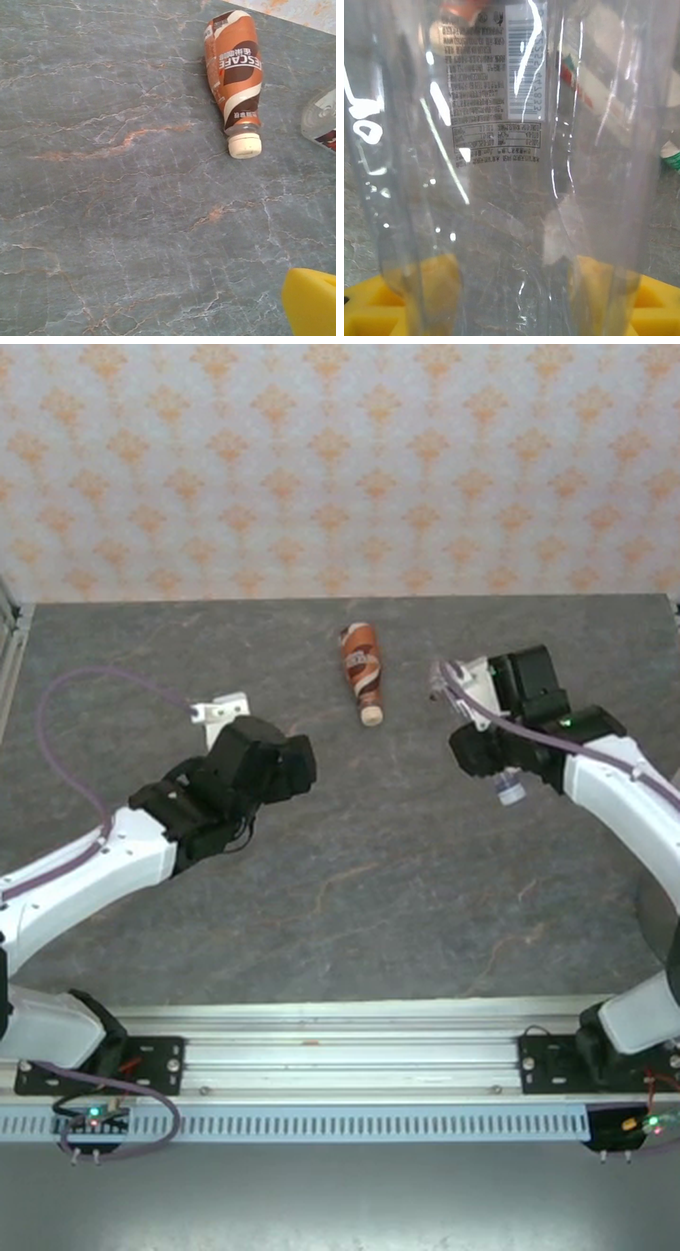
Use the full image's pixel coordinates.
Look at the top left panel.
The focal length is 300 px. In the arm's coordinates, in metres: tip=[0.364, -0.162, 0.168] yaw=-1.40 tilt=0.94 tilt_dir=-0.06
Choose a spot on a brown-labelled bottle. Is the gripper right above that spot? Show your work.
Brown-labelled bottle: pixel (234, 66)
Where the gripper would land: (77, 301)
Offset right in the picture ≈ 0.141 m
Offset up in the picture ≈ 0.228 m
Picture right, in the arm's axes = (cos(yaw), sin(yaw)) = (cos(-1.40), sin(-1.40)) = (0.170, -0.985)
Picture up, in the arm's axes = (-sin(yaw), cos(yaw)) = (0.985, 0.170)
Move = offset right · picture right + offset up · picture up = 0.141 · (0.170, -0.985) + 0.228 · (0.985, 0.170) = (0.249, -0.100) m
Goal = tip + move = (0.364, -0.162) + (0.249, -0.100) = (0.613, -0.262) m
Distance to move = √(0.249² + (-0.100)²) = 0.268 m
Lined up (within 0.02 m)? 0.268 ≥ 0.02, so no
